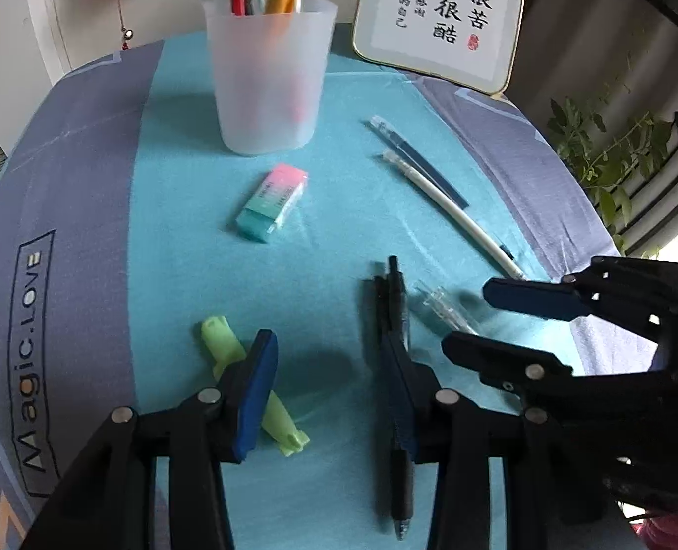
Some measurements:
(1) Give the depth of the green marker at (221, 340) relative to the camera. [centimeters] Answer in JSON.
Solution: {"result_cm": 12.1}
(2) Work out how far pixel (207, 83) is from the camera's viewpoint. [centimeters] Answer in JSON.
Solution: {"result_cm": 21.0}
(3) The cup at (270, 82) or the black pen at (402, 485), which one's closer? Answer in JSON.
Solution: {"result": "black pen"}
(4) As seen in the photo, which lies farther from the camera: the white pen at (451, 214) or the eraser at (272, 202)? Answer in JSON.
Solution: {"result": "white pen"}
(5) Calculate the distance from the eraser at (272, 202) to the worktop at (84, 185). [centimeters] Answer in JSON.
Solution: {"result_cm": 14.2}
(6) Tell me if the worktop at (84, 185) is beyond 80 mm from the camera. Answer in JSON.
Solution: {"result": true}
